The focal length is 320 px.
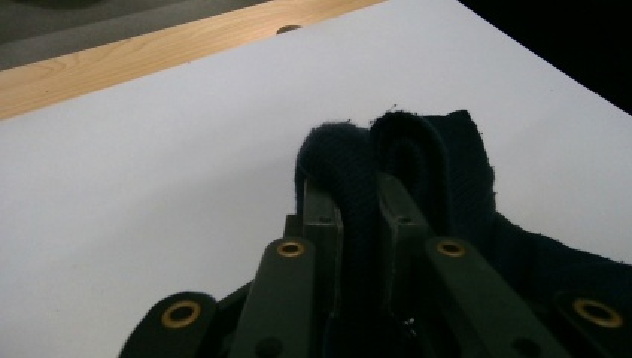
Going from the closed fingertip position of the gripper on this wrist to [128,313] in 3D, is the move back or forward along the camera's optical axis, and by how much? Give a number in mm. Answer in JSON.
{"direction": "forward", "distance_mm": 90}

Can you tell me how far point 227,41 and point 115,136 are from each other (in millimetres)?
190

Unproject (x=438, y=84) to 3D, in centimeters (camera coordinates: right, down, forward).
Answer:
(14.0, -10.9, 36.9)

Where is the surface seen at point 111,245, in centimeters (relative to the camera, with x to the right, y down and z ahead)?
(-14.4, 4.6, 22.6)

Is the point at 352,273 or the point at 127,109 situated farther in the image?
the point at 127,109

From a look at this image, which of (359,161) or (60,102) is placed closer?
(359,161)

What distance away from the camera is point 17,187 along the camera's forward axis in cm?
24.0

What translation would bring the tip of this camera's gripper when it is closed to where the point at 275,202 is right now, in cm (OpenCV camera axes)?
(-4.3, 1.1, 14.6)

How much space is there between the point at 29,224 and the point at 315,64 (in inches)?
11.36

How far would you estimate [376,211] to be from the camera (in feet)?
0.29

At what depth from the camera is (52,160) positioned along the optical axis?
0.838 ft

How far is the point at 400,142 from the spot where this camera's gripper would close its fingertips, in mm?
30

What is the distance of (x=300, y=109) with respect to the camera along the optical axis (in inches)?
12.57

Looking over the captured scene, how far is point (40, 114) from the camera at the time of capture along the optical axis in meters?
0.28

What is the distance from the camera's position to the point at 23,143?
26.0 cm

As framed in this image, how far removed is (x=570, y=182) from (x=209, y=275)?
1.109 feet

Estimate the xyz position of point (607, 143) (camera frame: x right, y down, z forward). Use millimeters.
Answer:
(316, -38, 349)

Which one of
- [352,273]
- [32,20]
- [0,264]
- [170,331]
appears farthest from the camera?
[32,20]

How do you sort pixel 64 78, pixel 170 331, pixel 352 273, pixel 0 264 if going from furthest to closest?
pixel 64 78, pixel 0 264, pixel 352 273, pixel 170 331

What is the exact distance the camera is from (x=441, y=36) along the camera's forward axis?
424mm

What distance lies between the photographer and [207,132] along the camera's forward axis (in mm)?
290

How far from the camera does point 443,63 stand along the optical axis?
15.40 inches

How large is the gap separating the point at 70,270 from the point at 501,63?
1.603 feet

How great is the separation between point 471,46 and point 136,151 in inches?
16.21

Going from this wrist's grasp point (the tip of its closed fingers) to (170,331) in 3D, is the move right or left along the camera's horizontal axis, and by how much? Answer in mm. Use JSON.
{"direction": "left", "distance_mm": 34}

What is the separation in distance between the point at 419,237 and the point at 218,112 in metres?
0.27

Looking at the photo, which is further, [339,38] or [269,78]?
[339,38]
